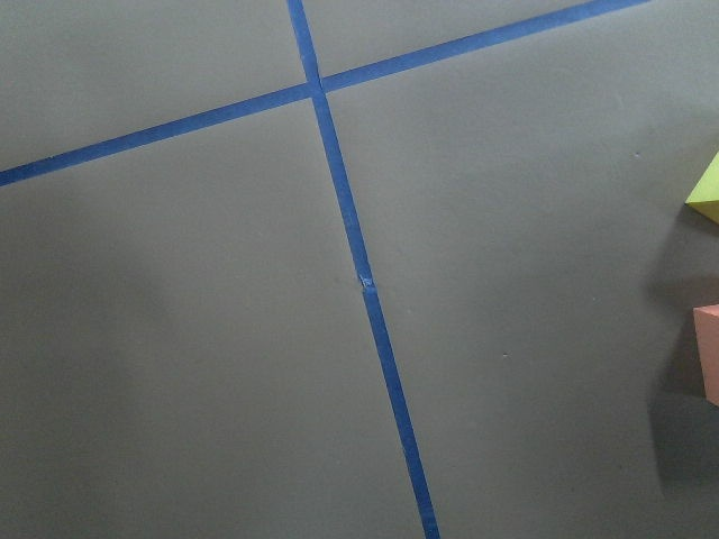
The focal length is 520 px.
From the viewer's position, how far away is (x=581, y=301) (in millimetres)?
341

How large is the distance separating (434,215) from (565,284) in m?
0.097

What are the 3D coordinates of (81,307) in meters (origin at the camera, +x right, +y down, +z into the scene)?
(-0.193, 0.024, 0.362)

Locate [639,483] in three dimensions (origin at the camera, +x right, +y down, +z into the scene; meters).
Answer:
(0.186, 0.140, 0.346)

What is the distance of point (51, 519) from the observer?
0.375 meters

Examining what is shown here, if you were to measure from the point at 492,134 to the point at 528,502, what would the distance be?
247 mm

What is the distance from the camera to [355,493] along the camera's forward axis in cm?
35.9

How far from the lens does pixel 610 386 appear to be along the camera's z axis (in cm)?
34.3

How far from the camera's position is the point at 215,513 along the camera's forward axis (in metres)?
0.366

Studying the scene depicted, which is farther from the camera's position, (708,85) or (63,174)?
(63,174)

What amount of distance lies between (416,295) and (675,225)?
0.171 m

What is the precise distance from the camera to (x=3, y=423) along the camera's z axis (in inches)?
14.64

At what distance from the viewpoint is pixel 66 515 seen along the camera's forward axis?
0.374 meters

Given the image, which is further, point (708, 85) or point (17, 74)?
point (17, 74)

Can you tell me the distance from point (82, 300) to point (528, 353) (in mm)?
306

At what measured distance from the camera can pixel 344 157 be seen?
0.345 meters

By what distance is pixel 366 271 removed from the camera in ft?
1.143

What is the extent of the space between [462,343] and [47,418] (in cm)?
29.6

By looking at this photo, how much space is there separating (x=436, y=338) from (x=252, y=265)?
133 millimetres

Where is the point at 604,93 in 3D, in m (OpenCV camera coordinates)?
(0.155, -0.113, 0.331)
